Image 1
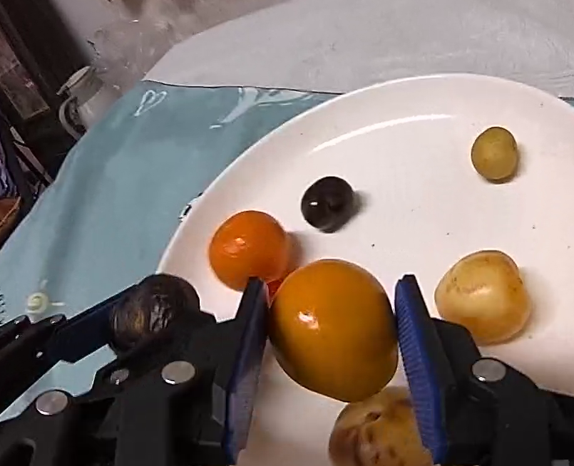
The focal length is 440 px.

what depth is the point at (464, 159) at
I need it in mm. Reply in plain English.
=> The range from the camera to the point at (464, 159) is 235 millimeters.
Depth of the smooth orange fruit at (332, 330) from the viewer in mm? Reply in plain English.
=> Measured from the camera, the smooth orange fruit at (332, 330) is 107 millimeters away.
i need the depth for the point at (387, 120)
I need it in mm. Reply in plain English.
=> The distance from the camera to the point at (387, 120) comes out to 275 millimeters.
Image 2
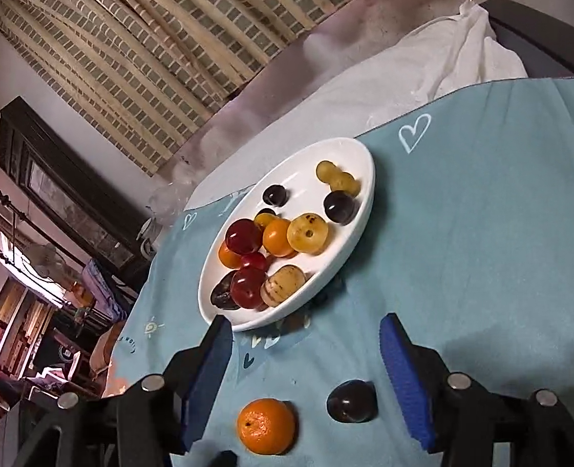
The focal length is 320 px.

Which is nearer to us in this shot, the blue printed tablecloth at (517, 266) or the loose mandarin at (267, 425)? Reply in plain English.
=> Looking at the blue printed tablecloth at (517, 266) and the loose mandarin at (267, 425), the camera sits closer to the blue printed tablecloth.
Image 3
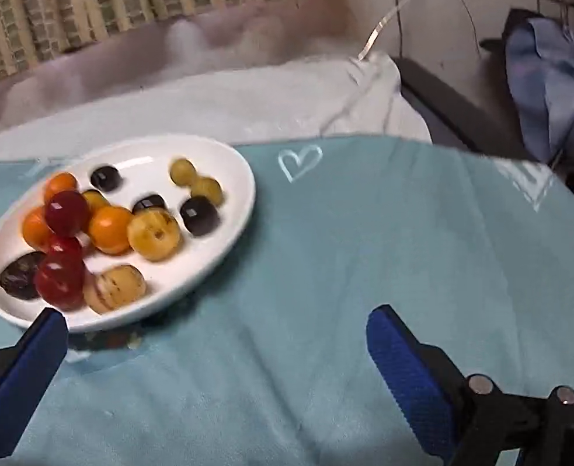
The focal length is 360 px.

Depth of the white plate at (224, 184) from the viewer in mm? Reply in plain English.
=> The range from the camera to the white plate at (224, 184) is 314 millimeters.
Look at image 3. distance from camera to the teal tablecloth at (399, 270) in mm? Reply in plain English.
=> Along the camera's viewing axis, the teal tablecloth at (399, 270) is 215 millimeters out.
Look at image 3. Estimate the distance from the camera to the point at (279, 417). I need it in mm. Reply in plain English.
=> The range from the camera to the point at (279, 417) is 167 millimeters.
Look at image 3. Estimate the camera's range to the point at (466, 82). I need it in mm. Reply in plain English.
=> The depth of the point at (466, 82) is 1083 millimeters.
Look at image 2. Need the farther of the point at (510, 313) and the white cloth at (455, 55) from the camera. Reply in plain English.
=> Seen from the camera, of the point at (510, 313) and the white cloth at (455, 55) the further one is the white cloth at (455, 55).
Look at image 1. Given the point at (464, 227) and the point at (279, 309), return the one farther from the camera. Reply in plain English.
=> Of the two, the point at (464, 227) and the point at (279, 309), the farther is the point at (464, 227).
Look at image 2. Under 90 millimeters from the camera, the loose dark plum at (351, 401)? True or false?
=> False
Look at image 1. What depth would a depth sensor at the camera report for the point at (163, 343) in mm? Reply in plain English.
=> The camera is separated from the point at (163, 343) by 158 millimeters.
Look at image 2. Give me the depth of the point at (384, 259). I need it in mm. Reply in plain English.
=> Measured from the camera, the point at (384, 259) is 237 millimeters away.
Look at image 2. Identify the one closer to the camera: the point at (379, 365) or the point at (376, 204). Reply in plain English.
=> Between the point at (379, 365) and the point at (376, 204), the one more in the foreground is the point at (379, 365).
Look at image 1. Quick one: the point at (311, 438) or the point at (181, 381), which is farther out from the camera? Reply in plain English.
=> In terms of distance to the camera, between the point at (181, 381) and the point at (311, 438) the larger belongs to the point at (311, 438).
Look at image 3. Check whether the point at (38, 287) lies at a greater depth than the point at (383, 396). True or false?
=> True
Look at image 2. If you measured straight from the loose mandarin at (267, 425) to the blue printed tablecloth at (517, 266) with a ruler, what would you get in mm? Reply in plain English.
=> The blue printed tablecloth at (517, 266) lies at a distance from the loose mandarin at (267, 425) of about 189 millimeters.
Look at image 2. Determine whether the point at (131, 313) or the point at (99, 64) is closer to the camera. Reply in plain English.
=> In the comparison between the point at (131, 313) and the point at (99, 64), the closer to the camera is the point at (131, 313).
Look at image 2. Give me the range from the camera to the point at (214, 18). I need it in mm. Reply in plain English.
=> The range from the camera to the point at (214, 18) is 814 millimeters.
